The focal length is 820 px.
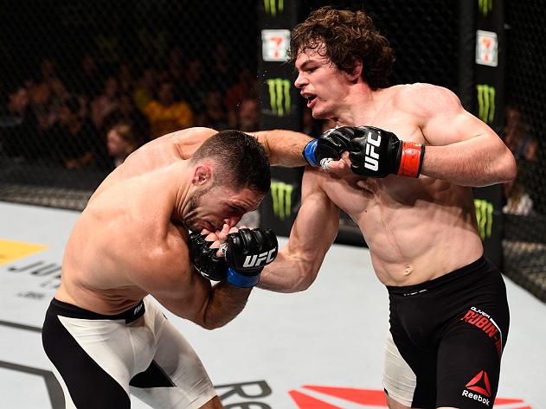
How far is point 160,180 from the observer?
82.4 inches

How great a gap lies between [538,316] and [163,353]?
87.3 inches

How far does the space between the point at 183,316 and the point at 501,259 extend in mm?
2837

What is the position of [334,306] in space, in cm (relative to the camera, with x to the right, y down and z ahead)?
(30, 50, 403)

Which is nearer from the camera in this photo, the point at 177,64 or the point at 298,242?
the point at 298,242

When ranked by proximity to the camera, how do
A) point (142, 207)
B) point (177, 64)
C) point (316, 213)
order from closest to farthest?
point (142, 207) → point (316, 213) → point (177, 64)

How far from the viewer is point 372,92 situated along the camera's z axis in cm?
233

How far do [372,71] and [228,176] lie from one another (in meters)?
0.59

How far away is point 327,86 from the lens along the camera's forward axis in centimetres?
228

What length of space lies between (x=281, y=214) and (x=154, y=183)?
297cm

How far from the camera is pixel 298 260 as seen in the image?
2.50m

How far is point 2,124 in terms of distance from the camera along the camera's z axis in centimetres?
631

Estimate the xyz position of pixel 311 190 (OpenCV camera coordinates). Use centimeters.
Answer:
(12, -4, 246)

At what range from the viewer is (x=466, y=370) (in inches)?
79.4

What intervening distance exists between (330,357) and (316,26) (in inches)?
65.0

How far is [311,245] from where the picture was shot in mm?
2495

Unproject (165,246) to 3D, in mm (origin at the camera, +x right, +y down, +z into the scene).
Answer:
(-263, 104, 2006)

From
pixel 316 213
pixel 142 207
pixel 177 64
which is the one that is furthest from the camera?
pixel 177 64

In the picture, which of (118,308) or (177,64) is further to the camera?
(177,64)

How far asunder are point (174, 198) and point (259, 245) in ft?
0.83

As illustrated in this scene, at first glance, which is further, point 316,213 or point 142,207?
point 316,213

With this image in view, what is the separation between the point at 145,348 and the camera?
2284 millimetres

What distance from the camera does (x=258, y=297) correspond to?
13.7 ft
